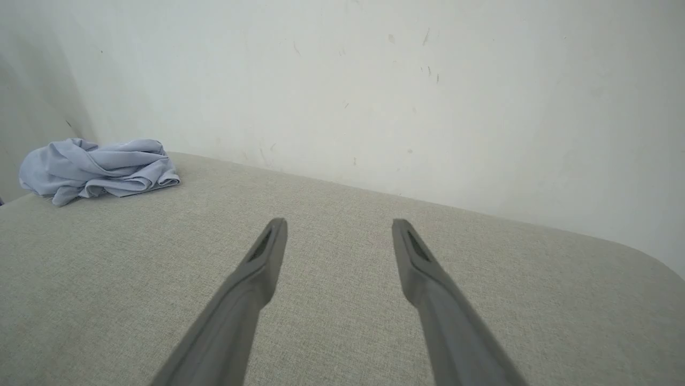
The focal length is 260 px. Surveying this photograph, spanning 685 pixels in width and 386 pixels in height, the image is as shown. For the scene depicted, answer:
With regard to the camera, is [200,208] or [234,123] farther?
[234,123]

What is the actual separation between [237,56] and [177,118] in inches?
11.81

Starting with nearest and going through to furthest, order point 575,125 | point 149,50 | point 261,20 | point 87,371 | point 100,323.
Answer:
point 87,371 < point 100,323 < point 575,125 < point 261,20 < point 149,50

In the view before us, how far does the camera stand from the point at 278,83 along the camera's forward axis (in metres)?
0.612

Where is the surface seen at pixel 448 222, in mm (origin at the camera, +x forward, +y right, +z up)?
(408, 167, -46)

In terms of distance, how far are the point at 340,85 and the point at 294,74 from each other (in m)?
0.111

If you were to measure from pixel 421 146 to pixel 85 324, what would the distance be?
57.8 centimetres

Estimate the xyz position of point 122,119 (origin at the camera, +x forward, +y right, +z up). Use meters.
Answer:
(0.851, -0.720, 0.242)

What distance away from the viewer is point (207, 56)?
0.638 m

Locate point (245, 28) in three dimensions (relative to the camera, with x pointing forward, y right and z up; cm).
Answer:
(57.7, -21.1, 36.5)

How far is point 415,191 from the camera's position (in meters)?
0.625

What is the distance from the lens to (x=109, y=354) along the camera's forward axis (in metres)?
0.217

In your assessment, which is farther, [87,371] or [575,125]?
[575,125]

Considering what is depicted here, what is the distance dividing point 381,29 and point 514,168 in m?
0.378

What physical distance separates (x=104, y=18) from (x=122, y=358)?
0.906m

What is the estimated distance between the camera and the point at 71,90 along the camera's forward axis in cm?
86.7

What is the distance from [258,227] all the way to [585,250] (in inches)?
18.68

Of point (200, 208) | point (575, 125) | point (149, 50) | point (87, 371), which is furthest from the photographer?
point (149, 50)

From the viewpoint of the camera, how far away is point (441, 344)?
0.062 m

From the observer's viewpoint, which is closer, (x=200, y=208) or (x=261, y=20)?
(x=200, y=208)

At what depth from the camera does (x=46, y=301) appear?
0.252 m

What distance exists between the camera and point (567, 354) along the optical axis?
0.229 meters

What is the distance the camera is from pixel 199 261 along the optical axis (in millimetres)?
297
